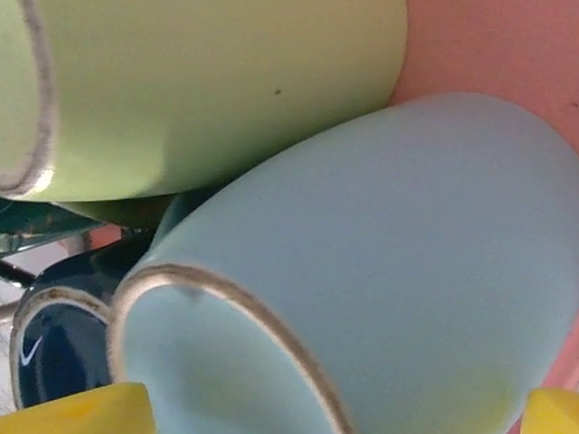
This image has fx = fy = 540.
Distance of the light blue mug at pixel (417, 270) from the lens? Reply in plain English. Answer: The image puts the light blue mug at pixel (417, 270) at a depth of 81 mm.
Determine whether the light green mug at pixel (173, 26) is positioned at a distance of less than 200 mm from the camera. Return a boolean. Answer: true
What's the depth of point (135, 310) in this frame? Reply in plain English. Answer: Along the camera's viewing axis, point (135, 310) is 93 mm out.
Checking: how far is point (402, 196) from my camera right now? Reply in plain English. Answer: The camera sees point (402, 196) at a depth of 90 mm.
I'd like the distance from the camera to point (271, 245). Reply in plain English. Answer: From where the picture was taken, point (271, 245) is about 79 mm away.
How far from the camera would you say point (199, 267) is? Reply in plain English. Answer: The distance between the lens and point (199, 267) is 79 mm.
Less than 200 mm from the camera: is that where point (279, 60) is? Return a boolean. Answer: true
